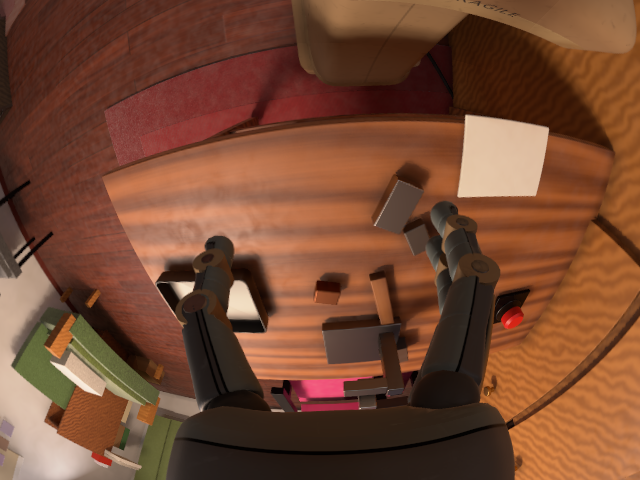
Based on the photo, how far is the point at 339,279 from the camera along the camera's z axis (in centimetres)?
34.6

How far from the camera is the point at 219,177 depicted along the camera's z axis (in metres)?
0.263

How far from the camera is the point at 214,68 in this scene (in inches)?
29.57

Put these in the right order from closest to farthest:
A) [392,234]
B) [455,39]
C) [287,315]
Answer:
[392,234]
[287,315]
[455,39]

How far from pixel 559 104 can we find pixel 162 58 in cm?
133.8

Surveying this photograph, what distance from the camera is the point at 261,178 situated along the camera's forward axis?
264mm

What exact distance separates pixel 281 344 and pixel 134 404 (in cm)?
378.2

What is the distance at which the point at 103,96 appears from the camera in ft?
2.491

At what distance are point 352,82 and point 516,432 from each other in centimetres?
113.1

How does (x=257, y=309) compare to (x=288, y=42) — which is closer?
(x=257, y=309)

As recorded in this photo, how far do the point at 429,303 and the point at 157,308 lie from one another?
1927mm

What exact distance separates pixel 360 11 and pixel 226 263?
0.336 metres

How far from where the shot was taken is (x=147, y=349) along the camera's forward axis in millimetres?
2037

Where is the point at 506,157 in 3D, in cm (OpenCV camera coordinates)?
(22.5, -10.0, 23.3)

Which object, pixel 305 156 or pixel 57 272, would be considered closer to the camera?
pixel 305 156

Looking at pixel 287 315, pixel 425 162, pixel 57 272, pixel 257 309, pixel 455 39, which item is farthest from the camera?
pixel 57 272

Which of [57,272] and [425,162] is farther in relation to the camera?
[57,272]

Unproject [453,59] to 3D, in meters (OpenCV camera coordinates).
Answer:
(0.517, -0.699, 0.697)

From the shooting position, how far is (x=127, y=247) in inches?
50.17

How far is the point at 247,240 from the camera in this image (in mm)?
311

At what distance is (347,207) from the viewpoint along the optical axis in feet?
0.930

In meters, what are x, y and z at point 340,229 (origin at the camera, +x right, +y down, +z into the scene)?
(0.025, -0.013, 0.300)

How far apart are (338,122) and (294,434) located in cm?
25.0
